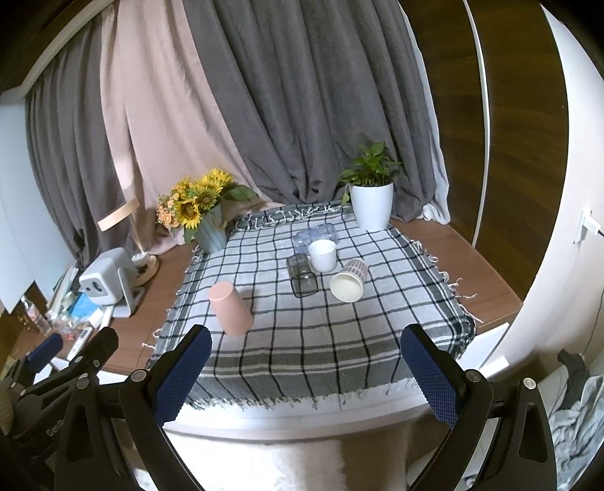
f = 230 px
<question>How much farther from the viewer is the spot at <315, 268> than the spot at <258, 343> in millimetres?</question>
<answer>170 millimeters</answer>
<question>How far off is the spot at <481, 254> from whoever took this picture in millimetres?</question>
<answer>534 millimeters</answer>
<question>In this image, is the spot at <126, 259> over 300 millimeters away from the camera?</question>
<answer>yes</answer>
<question>In terms of distance to the camera, which is greater: the spot at <427, 268> or the spot at <406, 169>?</question>
<answer>the spot at <406, 169></answer>
<question>Work out how far the spot at <340, 388> is from the camera's viewpoint. (Unit: millimetres)</question>
<answer>438 millimeters</answer>
<question>What is the Euclidean distance between the spot at <126, 259> and the spot at <406, 169> in millimetres?</question>
<answer>934 millimeters</answer>
